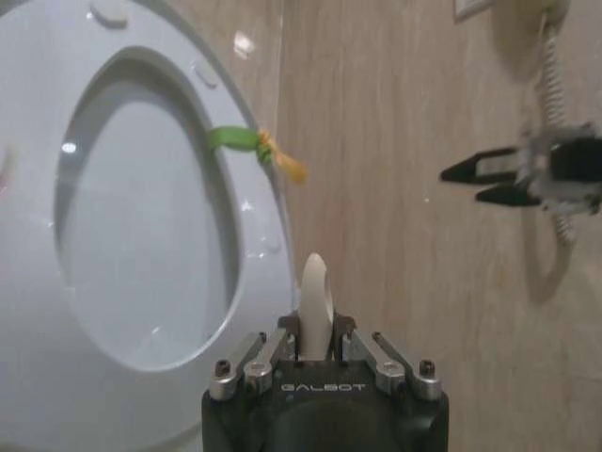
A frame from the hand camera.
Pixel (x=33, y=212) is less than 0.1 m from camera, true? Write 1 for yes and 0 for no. 0
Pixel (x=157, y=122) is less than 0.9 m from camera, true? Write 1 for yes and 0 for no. 1
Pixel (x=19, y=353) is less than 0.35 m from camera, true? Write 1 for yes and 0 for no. 1
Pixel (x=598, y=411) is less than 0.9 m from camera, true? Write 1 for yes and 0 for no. 1
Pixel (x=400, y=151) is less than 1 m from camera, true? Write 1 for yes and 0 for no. 1
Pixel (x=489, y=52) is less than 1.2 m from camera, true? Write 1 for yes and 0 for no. 1
